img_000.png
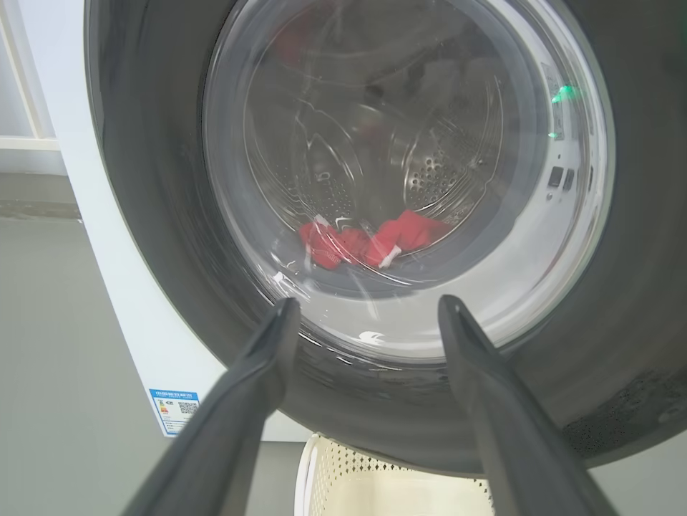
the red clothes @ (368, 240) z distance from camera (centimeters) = 44.0
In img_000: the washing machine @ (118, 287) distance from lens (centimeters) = 40.2
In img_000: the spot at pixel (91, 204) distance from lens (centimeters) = 35.1
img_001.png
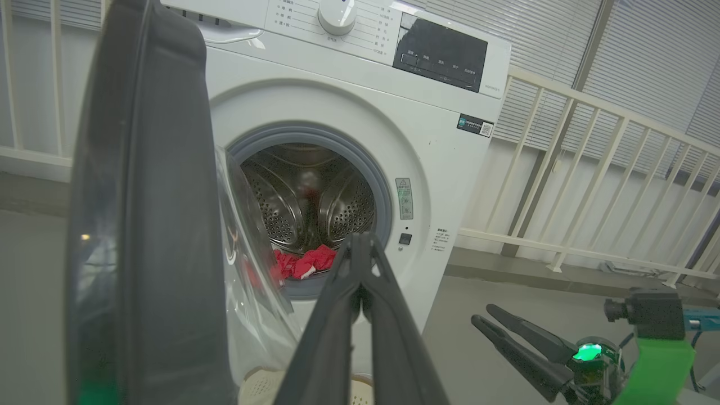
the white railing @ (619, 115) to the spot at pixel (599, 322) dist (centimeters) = 113.0
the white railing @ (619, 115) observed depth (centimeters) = 144.0
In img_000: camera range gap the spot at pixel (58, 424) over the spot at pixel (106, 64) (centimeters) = 32.5
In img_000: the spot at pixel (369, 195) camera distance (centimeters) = 42.2
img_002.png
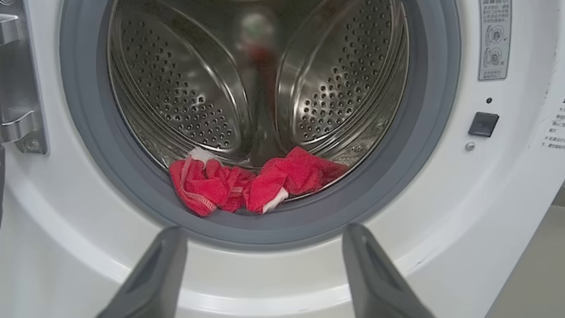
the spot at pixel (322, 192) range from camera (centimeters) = 44.6
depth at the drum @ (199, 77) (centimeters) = 70.2
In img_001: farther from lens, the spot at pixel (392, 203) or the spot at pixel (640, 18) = spot at pixel (640, 18)
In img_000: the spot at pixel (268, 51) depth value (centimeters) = 31.9
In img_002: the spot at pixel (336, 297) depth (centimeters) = 43.9
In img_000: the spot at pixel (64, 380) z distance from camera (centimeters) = 66.9
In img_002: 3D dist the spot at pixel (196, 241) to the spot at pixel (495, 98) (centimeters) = 31.8
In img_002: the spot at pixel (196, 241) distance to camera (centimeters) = 40.9
